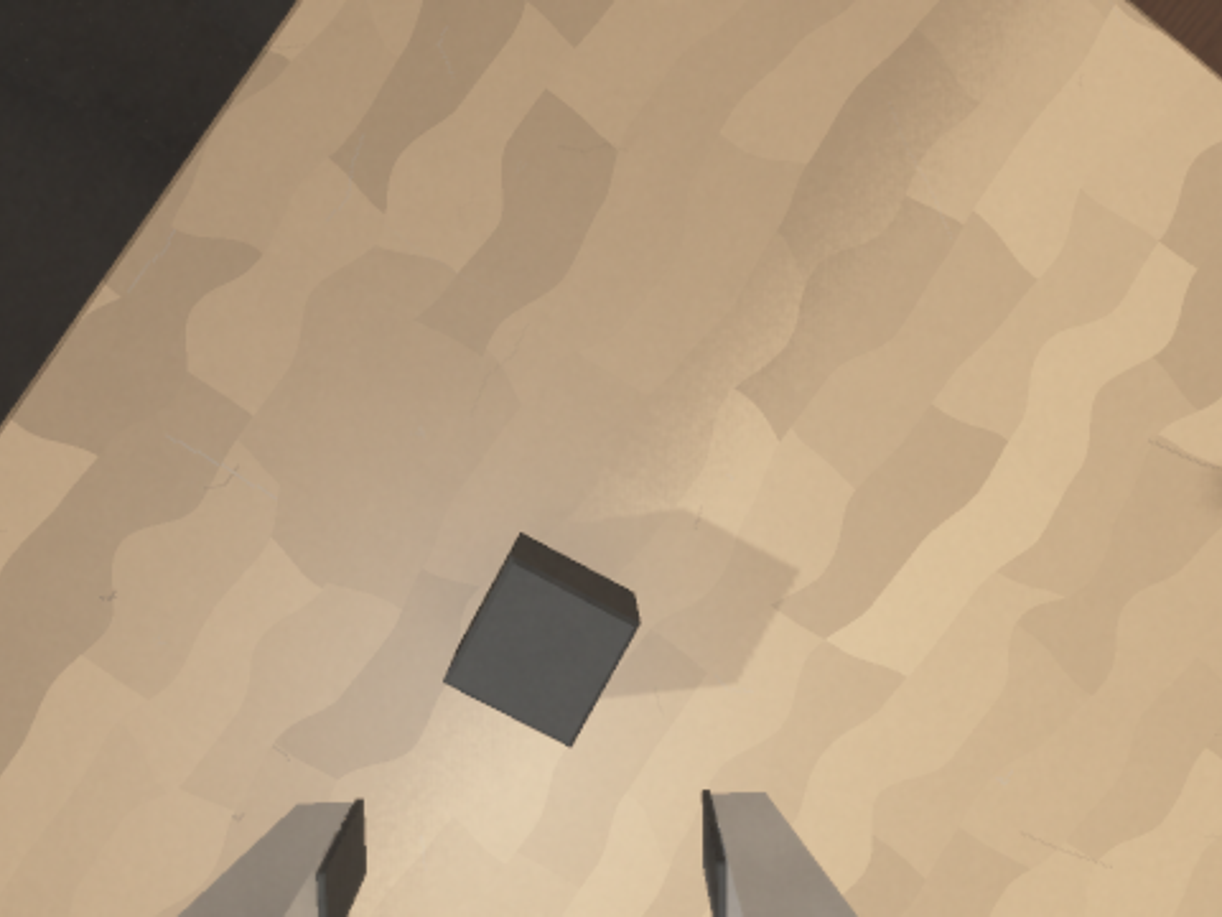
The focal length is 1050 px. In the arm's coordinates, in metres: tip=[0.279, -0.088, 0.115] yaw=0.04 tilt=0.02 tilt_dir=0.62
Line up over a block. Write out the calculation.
Block: at (546, 640)
Going straight down, the gripper lands at: (557, 620)
Gap right in the picture ≈ -0.003 m
Gap up in the picture ≈ -0.005 m
Picture right, in the arm's axes = (cos(yaw), sin(yaw)) = (cos(0.04), sin(0.04)) = (0.999, 0.040)
Picture up, in the arm's axes = (-sin(yaw), cos(yaw)) = (-0.040, 0.999)
Move = gap right × picture right + gap up × picture up = -0.003 × (0.999, 0.040) + (-0.005) × (-0.040, 0.999) = (-0.003, -0.005) m
Goal = tip + move = (0.279, -0.088) + (-0.003, -0.005) = (0.276, -0.093) m
Distance to move = √((-0.003)² + (-0.005)²) = 0.006 m
Lined up already (within 0.02 m)? 0.006 < 0.02, so yes
